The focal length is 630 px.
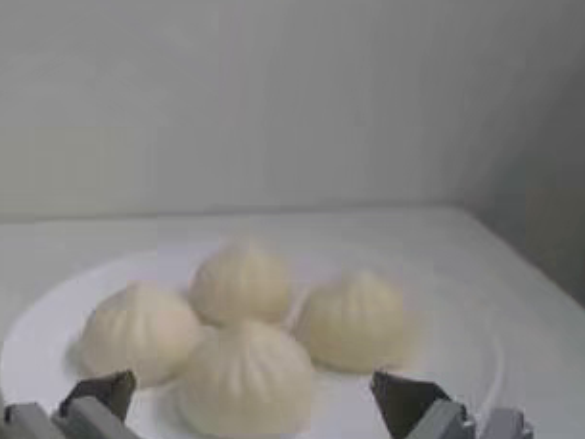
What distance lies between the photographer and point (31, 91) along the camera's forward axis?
2.079ft

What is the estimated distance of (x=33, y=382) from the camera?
369 mm

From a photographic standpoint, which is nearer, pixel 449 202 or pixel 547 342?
pixel 547 342

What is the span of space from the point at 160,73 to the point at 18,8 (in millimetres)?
154

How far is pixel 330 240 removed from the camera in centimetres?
65.3

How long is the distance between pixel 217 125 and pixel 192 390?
1.265ft

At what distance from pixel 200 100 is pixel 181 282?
0.761ft

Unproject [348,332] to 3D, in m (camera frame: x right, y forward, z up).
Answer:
(0.033, 0.392, -0.070)

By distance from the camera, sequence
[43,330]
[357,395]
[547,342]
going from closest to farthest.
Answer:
[357,395], [43,330], [547,342]

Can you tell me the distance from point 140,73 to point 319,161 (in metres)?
0.213

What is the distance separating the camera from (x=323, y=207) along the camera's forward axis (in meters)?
0.720

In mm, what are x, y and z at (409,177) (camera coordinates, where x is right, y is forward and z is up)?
(128, 719, 46)

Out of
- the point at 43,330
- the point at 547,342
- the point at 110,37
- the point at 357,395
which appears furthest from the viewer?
the point at 110,37

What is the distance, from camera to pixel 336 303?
1.304 feet

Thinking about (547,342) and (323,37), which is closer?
(547,342)

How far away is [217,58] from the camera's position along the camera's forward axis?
0.649m

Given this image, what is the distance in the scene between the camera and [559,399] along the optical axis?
408 mm

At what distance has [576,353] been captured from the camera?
0.462 metres

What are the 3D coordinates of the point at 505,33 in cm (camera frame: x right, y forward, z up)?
(21.8, 68.1, 19.2)

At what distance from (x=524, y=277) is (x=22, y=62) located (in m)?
0.529

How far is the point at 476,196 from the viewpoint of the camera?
0.738 meters

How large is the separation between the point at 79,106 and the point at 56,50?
6.0 cm
